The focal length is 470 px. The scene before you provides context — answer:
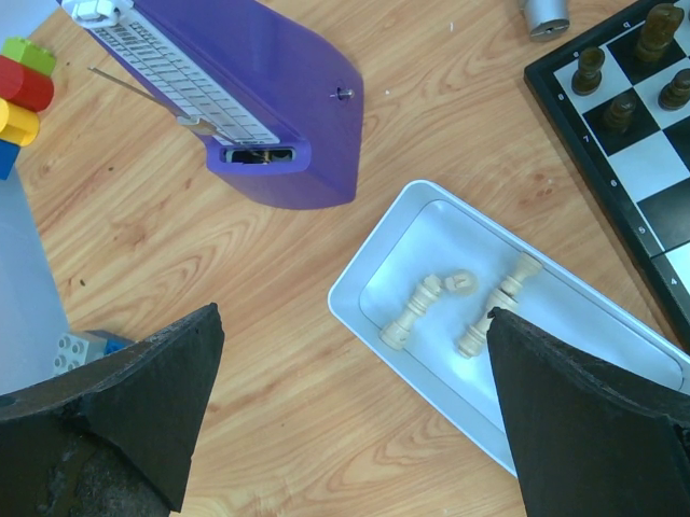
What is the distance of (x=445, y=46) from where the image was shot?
13.15 inches

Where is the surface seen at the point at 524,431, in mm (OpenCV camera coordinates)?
(45, 44, 115)

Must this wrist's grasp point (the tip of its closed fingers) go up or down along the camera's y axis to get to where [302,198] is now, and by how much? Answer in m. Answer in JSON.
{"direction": "up", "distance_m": 0.062}

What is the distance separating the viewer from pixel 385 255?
324mm

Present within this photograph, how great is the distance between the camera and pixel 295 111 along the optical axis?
10.86 inches

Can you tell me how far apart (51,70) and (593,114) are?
0.509 meters

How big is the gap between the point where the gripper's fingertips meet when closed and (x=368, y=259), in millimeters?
153

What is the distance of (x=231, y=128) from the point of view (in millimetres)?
278

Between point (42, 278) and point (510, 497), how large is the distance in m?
0.497

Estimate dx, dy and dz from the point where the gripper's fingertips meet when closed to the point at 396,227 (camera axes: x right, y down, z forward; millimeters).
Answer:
(31, -39, 157)

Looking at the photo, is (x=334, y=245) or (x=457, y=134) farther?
(x=334, y=245)

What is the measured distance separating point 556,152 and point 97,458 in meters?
0.302

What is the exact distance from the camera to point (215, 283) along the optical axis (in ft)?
1.268

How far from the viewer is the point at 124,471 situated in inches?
3.46

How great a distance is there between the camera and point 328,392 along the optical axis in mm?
340

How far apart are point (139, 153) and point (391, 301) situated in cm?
27.6

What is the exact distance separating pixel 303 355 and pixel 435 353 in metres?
0.099

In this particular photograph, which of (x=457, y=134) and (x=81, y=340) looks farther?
(x=81, y=340)

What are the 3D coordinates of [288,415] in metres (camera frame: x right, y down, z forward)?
(-0.042, 0.118, 0.350)

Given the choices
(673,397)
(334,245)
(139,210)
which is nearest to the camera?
(673,397)

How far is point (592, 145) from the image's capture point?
27.7 centimetres

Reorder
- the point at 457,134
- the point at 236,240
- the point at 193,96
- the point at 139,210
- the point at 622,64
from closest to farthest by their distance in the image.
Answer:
the point at 193,96
the point at 622,64
the point at 457,134
the point at 236,240
the point at 139,210

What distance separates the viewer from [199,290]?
0.392 metres

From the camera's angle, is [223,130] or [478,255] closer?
[223,130]

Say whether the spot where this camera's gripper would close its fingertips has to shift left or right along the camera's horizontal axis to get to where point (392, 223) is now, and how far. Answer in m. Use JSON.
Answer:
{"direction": "right", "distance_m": 0.027}

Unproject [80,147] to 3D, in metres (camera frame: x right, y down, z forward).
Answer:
(-0.259, -0.109, 0.462)

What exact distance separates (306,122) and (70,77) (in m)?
0.333
